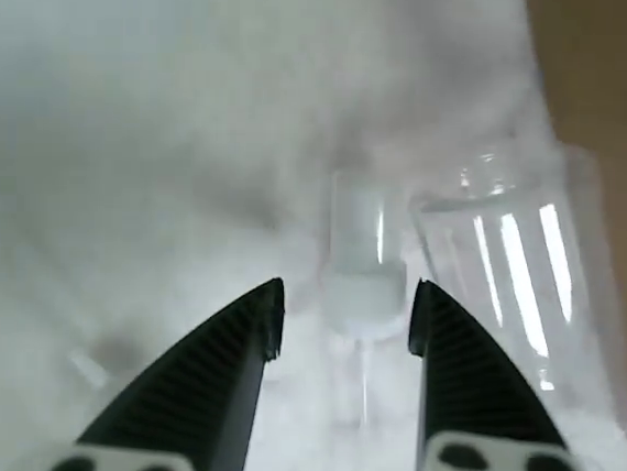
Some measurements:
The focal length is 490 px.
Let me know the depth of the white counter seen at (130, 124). 5.1 inches
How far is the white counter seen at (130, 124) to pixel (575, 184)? 4.9 inches
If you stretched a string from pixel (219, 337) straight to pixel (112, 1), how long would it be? 3.3 inches
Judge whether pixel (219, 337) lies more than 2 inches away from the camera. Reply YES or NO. YES
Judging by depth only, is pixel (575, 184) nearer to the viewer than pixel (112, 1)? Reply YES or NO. NO
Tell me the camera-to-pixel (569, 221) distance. 5.7 inches
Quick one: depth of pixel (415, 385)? 6.2 inches
